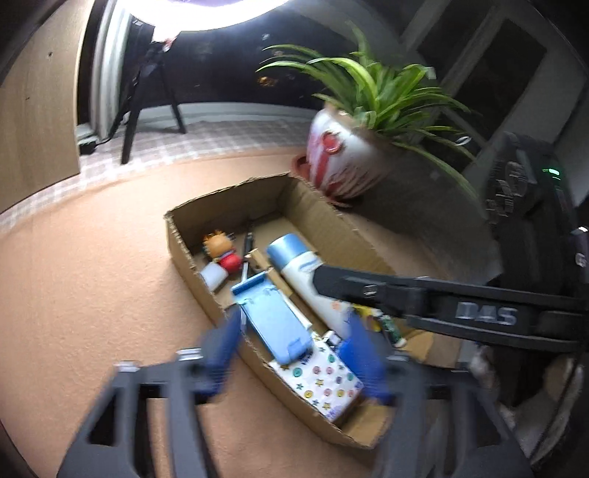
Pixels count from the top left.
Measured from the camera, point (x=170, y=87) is 26 centimetres away.
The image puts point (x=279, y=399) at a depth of 18 centimetres.
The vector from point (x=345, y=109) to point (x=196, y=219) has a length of 24 centimetres.
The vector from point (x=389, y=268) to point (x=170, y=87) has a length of 43 centimetres.
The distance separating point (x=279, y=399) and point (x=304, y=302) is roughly 10 centimetres.
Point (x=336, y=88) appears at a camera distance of 27 centimetres.
